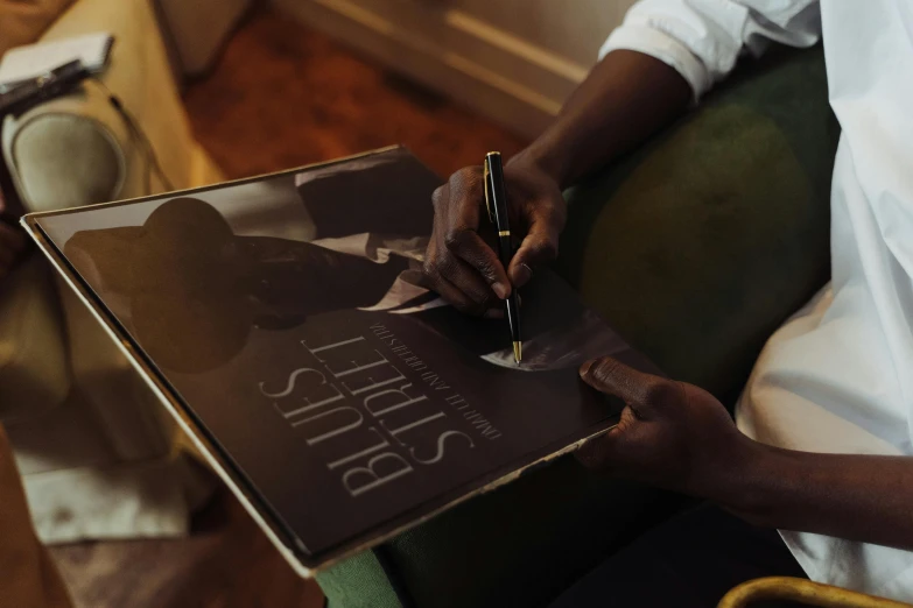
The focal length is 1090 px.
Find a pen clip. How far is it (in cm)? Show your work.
Pixel: (487, 188)
Opposite edges: (485, 157), (492, 223)
Span in pixels = √((492 - 485)² + (223 - 157)²) = 66 px
Actual span ≈ 4.2 cm
Depth = focal length · actual span / span in pixels = 1090 · 4.2 / 66 = 69.4 cm
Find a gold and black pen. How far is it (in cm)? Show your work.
Pixel: (504, 238)
Opposite edges: (492, 152), (518, 363)
Span in pixels = √((518 - 492)² + (363 - 152)²) = 213 px
Actual span ≈ 13.4 cm
Depth = focal length · actual span / span in pixels = 1090 · 13.4 / 213 = 68.6 cm
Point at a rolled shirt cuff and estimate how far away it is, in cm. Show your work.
Pixel: (661, 54)
Opposite edges: (615, 30), (713, 79)
Span in pixels = √((713 - 615)² + (79 - 30)²) = 110 px
Actual span ≈ 8.2 cm
Depth = focal length · actual span / span in pixels = 1090 · 8.2 / 110 = 81.3 cm
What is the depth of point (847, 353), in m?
0.706
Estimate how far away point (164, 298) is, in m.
0.622
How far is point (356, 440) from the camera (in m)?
0.577
